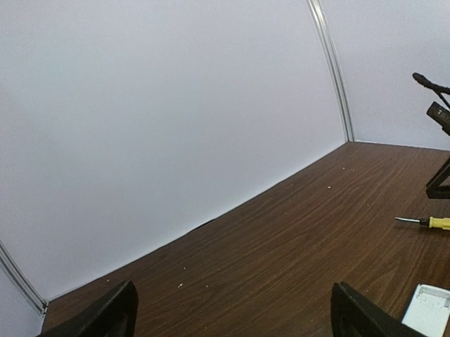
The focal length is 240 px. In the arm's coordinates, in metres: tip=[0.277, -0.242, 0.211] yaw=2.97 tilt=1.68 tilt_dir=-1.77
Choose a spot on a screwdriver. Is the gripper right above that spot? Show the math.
Screwdriver: pixel (433, 222)
Spot straight below the gripper: below the picture
Gap right in the picture ≈ 0.294 m
Gap up in the picture ≈ 0.185 m
Picture right, in the arm's axes = (cos(yaw), sin(yaw)) = (cos(2.97), sin(2.97)) = (-0.985, 0.171)
Picture up, in the arm's axes = (-sin(yaw), cos(yaw)) = (-0.171, -0.985)
Move = gap right × picture right + gap up × picture up = 0.294 × (-0.985, 0.171) + 0.185 × (-0.171, -0.985) = (-0.321, -0.132) m
Goal = tip + move = (0.277, -0.242) + (-0.321, -0.132) = (-0.044, -0.374) m
Length of the move = √((-0.321)² + (-0.132)²) = 0.347 m
Lined up (within 0.02 m)? 0.347 ≥ 0.02, so no
